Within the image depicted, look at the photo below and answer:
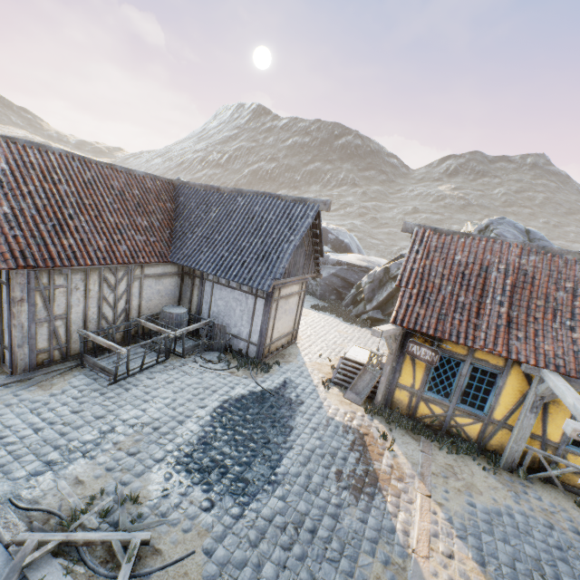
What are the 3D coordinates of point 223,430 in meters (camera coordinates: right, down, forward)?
(-1.62, 3.42, 7.05)

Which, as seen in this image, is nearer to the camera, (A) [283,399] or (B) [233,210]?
(A) [283,399]

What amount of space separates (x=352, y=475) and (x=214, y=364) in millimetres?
5515

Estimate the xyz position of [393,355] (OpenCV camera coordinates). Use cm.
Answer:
(307, 194, 858)

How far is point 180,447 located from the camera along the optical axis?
6348mm

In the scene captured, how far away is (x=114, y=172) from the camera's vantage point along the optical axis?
10.8 m

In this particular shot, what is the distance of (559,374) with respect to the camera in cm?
679

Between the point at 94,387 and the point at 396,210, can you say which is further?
the point at 396,210

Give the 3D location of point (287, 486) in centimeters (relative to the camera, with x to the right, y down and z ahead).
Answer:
(-5, 399, 590)

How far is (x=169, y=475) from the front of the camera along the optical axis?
5.65 metres

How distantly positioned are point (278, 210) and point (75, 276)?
669 centimetres

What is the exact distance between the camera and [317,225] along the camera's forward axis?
1122 centimetres

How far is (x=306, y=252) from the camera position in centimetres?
1170

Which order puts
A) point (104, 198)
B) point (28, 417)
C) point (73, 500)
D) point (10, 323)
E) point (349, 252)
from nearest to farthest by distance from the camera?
point (73, 500), point (28, 417), point (10, 323), point (104, 198), point (349, 252)

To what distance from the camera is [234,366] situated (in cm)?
997

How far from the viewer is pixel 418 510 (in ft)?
19.3

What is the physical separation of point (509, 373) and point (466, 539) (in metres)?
4.00

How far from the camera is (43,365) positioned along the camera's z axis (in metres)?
7.97

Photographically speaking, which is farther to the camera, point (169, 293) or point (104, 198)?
point (169, 293)

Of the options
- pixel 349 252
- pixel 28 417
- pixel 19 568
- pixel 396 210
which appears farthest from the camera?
pixel 396 210

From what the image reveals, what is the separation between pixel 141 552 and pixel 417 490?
17.8ft

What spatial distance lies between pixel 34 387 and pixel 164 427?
3.60 metres

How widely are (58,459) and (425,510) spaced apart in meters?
7.32
